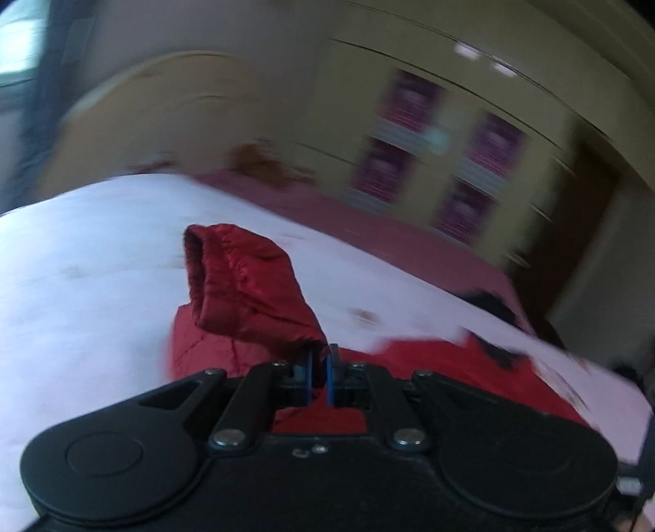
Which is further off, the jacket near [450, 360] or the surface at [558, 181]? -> surface at [558, 181]
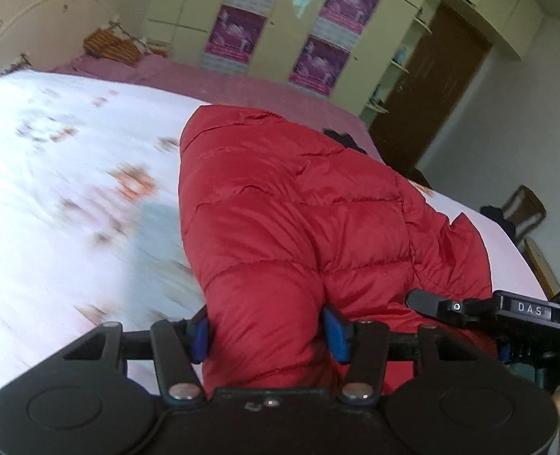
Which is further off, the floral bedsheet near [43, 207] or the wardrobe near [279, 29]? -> wardrobe
